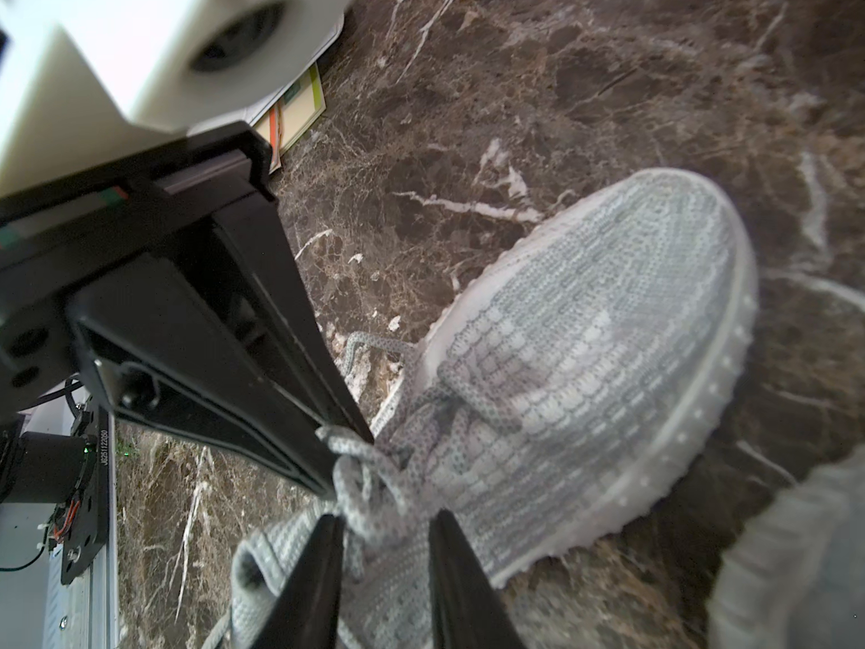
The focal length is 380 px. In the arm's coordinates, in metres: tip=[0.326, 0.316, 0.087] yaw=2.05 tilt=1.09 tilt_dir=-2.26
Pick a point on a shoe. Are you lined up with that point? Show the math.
Shoe: at (564, 392)
Spot straight below the gripper: (495, 536)
Gap right in the picture ≈ 0.044 m
Gap up in the picture ≈ 0.035 m
Picture right, in the arm's axes = (cos(yaw), sin(yaw)) = (cos(2.05), sin(2.05)) = (-0.461, 0.887)
Picture up, in the arm's axes = (-sin(yaw), cos(yaw)) = (-0.887, -0.461)
Move = gap right · picture right + gap up · picture up = 0.044 · (-0.461, 0.887) + 0.035 · (-0.887, -0.461) = (-0.051, 0.023) m
New position = tip + move = (0.326, 0.316) + (-0.051, 0.023) = (0.275, 0.339) m
Length of the move = √((-0.051)² + 0.023²) = 0.056 m
Lined up (within 0.02 m)? 0.056 ≥ 0.02, so no
